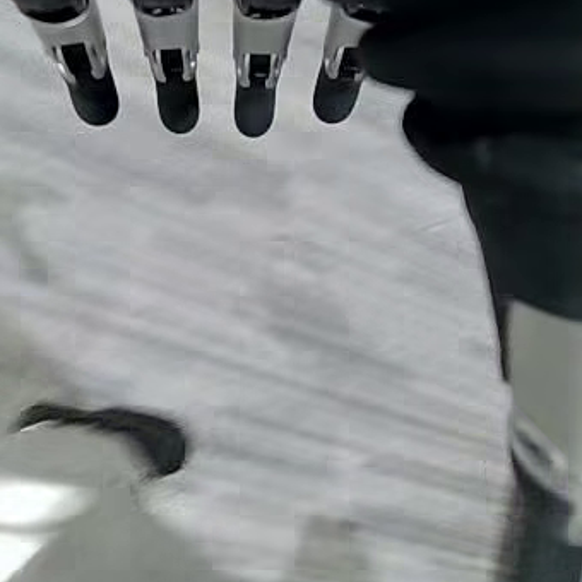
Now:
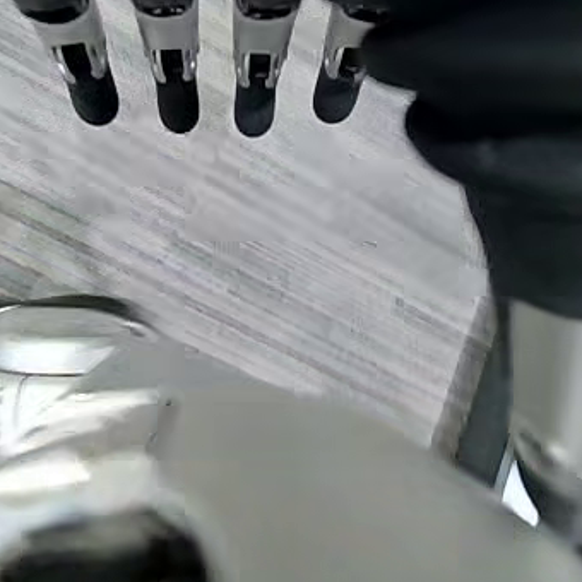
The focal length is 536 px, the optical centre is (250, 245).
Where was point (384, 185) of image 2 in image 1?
[438, 227]
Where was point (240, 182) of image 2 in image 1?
[308, 249]
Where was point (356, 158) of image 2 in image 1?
[410, 205]
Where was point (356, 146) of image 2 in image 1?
[408, 193]
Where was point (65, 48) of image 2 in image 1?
on the gripper
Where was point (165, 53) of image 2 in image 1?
on the gripper
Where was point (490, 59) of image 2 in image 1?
on the gripper
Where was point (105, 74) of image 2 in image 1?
on the gripper
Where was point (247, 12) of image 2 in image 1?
on the gripper
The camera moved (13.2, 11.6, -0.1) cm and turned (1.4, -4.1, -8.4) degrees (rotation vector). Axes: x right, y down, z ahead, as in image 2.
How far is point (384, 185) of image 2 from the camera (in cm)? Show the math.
In image 1: (438, 227)
Lens distortion: small
Without the rotation = (438, 227) rotated by (-1.4, 4.1, 8.4) degrees = (482, 271)
Disparity in x = 482 - 384 = 98 px
Pixels from centre = 482 - 250 = 232 px
Depth = (focal length * move right - pixels from centre * move ahead) / disparity = (536 * 13.2 - 232 * (-0.1)) / 98 = (7075.2 - (-23.2)) / 98 = 7098.4 / 98 = 72.4 cm
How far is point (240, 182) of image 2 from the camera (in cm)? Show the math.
In image 1: (308, 249)
Lens distortion: small
Without the rotation = (308, 249) rotated by (-1.4, 4.1, 8.4) degrees = (345, 274)
Disparity in x = 345 - 240 = 105 px
Pixels from centre = 345 - 250 = 95 px
Depth = (focal length * move right - pixels from centre * move ahead) / disparity = (536 * 13.2 - 95 * (-0.1)) / 105 = (7075.2 - (-9.5)) / 105 = 7084.7 / 105 = 67.5 cm
